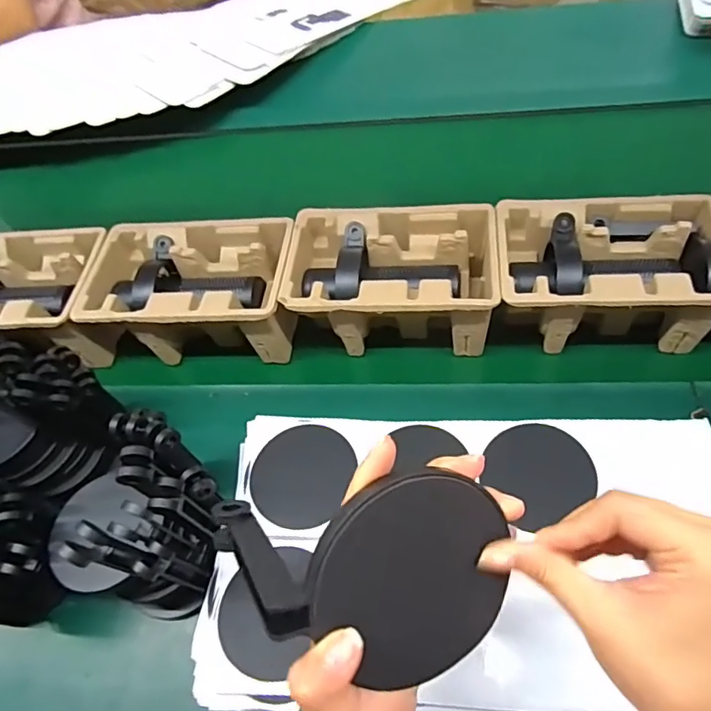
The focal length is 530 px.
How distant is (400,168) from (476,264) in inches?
17.16

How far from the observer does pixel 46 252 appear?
677 mm

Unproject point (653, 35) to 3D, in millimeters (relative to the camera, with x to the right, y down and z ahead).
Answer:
(526, -562, 913)

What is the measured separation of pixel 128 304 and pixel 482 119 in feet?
2.132

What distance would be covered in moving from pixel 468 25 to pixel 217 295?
32.39 inches

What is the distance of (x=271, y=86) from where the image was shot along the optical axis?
3.103 ft

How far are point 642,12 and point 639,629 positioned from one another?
3.759 feet

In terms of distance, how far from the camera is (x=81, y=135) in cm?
91.3

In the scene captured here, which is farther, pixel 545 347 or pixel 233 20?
pixel 233 20

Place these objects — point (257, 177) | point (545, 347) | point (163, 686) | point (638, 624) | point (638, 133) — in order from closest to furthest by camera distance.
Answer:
point (638, 624), point (163, 686), point (545, 347), point (638, 133), point (257, 177)

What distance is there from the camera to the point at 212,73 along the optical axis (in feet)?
3.019

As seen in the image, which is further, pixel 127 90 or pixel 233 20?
pixel 233 20

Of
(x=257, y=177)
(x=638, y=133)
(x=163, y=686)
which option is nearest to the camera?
(x=163, y=686)

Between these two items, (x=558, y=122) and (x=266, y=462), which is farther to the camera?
(x=558, y=122)

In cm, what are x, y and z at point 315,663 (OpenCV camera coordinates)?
(-1.5, 12.5, 21.0)

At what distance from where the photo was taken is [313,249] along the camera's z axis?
0.633 meters

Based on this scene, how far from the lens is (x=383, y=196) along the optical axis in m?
1.006

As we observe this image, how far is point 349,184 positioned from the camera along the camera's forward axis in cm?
99.6

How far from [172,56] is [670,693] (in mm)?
1071

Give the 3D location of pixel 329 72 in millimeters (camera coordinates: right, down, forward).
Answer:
(-44, -511, 977)

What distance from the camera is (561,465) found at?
0.439 m

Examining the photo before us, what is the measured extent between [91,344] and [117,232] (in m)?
0.136

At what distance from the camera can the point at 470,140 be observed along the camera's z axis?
923 millimetres
